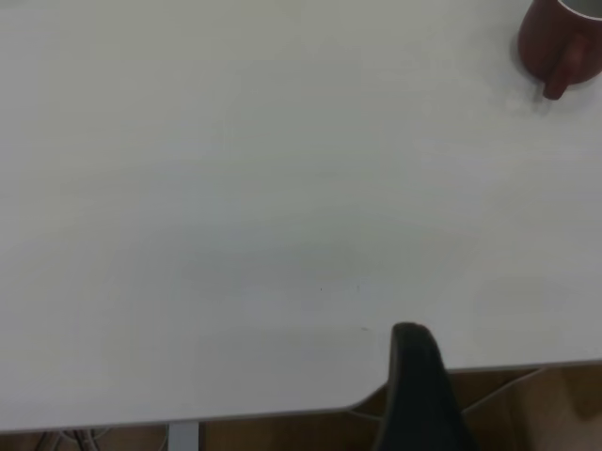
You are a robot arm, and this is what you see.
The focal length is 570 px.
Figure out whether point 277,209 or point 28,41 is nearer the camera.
point 277,209

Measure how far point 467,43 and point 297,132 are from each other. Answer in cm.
around 20.6 centimetres

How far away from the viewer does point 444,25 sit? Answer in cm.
around 60.6 centimetres

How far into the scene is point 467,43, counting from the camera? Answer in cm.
around 59.6 centimetres

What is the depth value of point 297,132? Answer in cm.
around 54.9 centimetres

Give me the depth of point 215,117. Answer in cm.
around 55.6 centimetres

